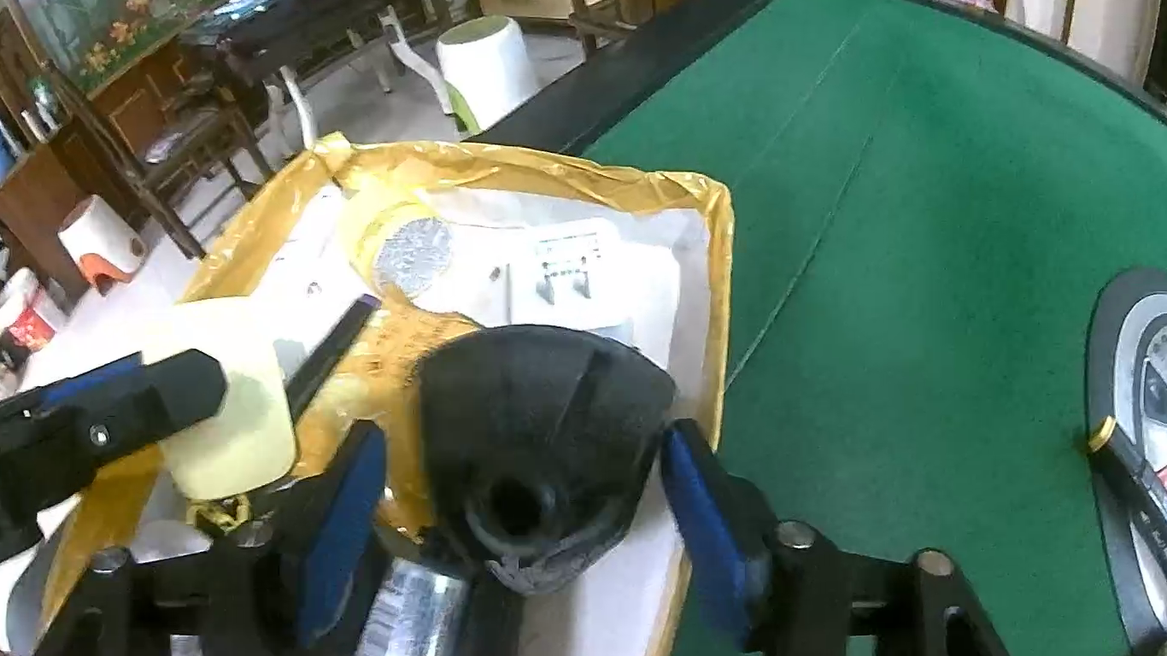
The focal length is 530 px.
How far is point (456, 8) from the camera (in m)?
2.246
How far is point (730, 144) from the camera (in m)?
0.235
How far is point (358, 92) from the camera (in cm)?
213.4
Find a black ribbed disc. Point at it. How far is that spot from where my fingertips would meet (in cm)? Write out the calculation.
Where the fingertips would meet: at (519, 451), depth ≈ 12.9 cm
Black ribbed disc: at (541, 412), depth ≈ 10.9 cm
Ahead = object depth - fingertip depth = 10.9 - 12.9 = -2.0 cm
Right of the fingertips ≈ 0.4 cm
Down from the fingertips ≈ -1.4 cm
Distance = sqrt(ahead^2 + right^2 + down^2) = sqrt((-2.0)^2 + 0.4^2 + (-1.4)^2) = 2.5 cm
